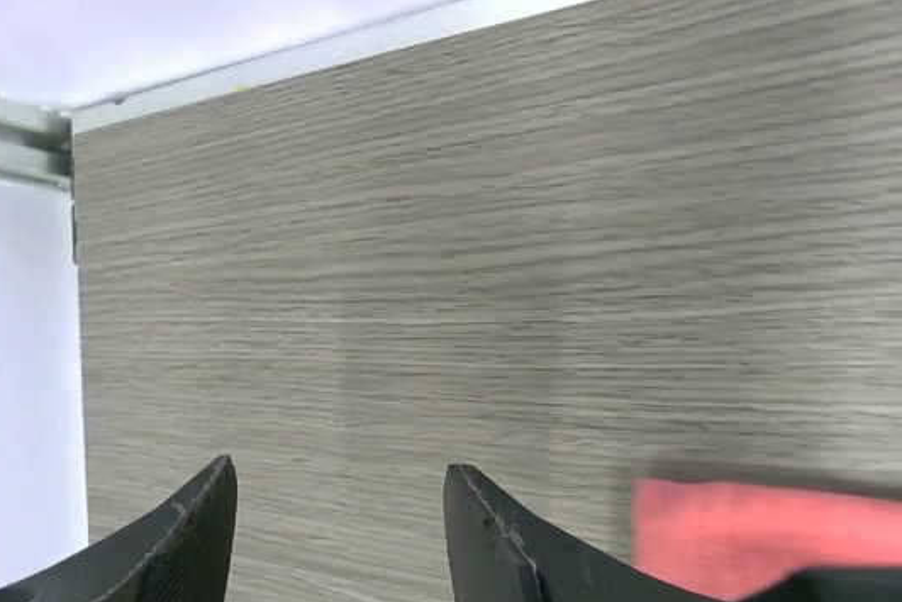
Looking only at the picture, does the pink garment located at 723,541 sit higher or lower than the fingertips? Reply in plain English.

The pink garment located at 723,541 is lower in the picture.

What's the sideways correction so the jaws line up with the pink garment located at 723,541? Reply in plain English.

The lateral shift required before the jaws line up with the pink garment located at 723,541 is 3.6 inches to the right.

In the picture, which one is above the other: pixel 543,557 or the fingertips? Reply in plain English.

The fingertips appear above pixel 543,557 in the picture.

